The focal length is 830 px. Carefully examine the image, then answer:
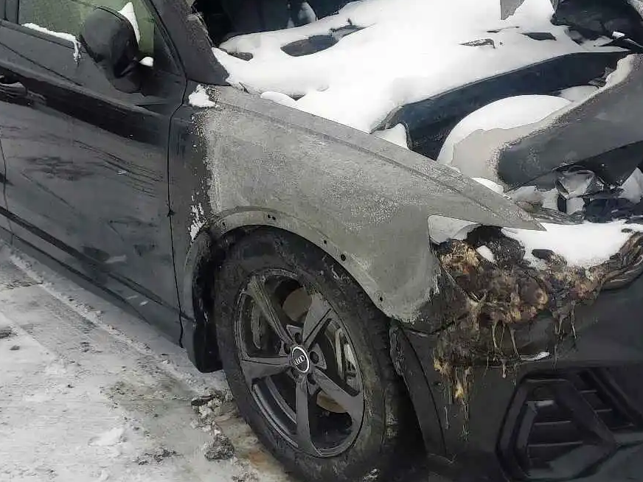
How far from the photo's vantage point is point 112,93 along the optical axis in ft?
9.05

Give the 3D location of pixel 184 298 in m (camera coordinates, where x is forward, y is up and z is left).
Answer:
(2.70, -0.18, 0.44)

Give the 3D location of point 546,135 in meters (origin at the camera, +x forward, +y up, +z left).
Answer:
(2.15, 0.28, -0.59)

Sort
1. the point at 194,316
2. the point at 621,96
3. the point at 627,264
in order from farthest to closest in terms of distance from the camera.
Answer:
1. the point at 194,316
2. the point at 621,96
3. the point at 627,264

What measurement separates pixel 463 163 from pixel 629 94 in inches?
21.0

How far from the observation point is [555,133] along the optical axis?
215 cm

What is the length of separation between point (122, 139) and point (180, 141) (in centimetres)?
29

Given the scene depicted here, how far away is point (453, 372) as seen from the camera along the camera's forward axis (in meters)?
1.98

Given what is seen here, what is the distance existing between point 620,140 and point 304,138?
84 centimetres

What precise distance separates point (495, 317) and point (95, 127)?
1600 mm

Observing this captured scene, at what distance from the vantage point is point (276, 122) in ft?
7.70

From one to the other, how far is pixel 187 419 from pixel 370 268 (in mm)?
1138

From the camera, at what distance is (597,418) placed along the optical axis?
1955mm

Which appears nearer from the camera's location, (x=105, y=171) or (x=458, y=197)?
(x=458, y=197)

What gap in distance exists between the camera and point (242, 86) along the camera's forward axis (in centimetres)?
252

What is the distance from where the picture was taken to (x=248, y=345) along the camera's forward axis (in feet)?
8.44

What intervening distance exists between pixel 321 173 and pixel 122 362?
57.4 inches

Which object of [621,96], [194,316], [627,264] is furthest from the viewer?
[194,316]

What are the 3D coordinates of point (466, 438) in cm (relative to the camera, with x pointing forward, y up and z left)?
(203, -47, -35)

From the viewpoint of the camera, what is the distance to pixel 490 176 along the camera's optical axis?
6.99 feet

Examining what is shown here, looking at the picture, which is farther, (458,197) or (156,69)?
(156,69)

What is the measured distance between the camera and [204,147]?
2472 mm
